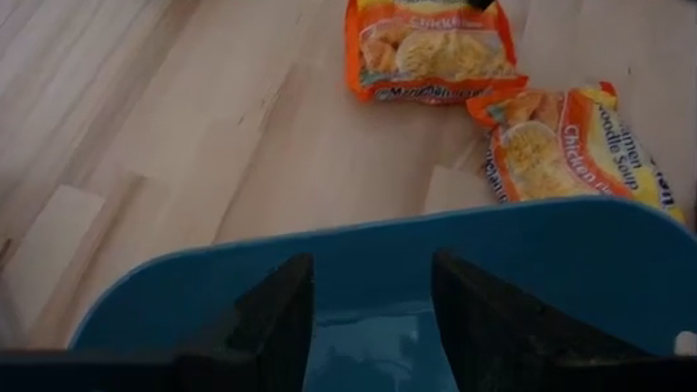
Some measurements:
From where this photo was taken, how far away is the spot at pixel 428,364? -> 0.277m.
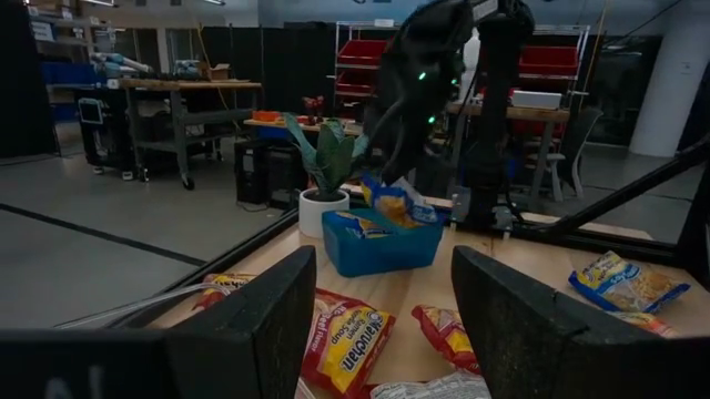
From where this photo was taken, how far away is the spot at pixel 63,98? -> 4.359m.
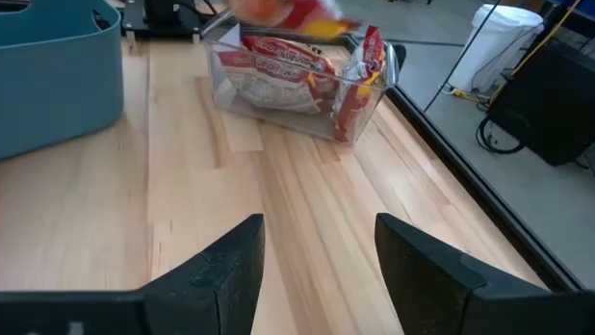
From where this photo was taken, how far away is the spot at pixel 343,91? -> 0.375m.
